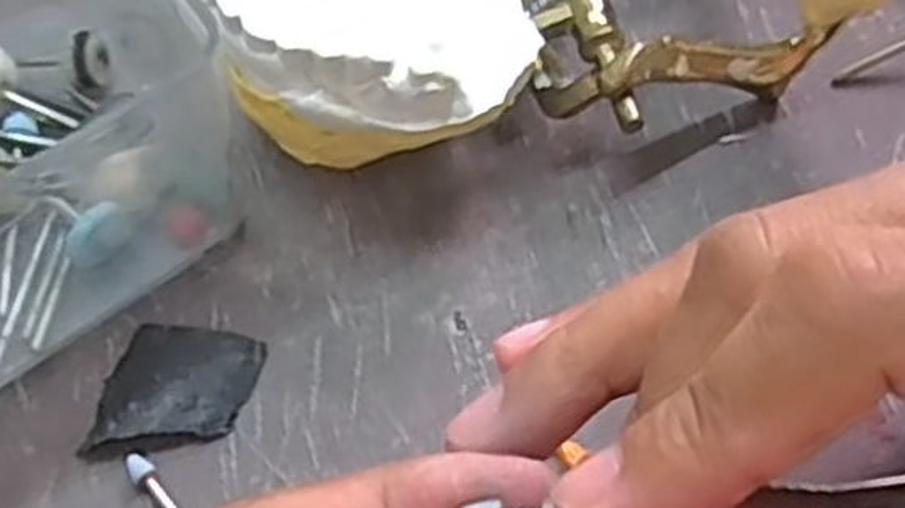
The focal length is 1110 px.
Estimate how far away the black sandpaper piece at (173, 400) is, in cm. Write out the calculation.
Endpoints: (79, 455), (264, 344)
Real size ~ 4.3 cm
Apparent size = sqrt((264 - 79)**2 + (455 - 344)**2) = 216 px
Distance from the camera = focal length * real size / apparent size = 1110 * 4.3 / 216 = 22.1 cm
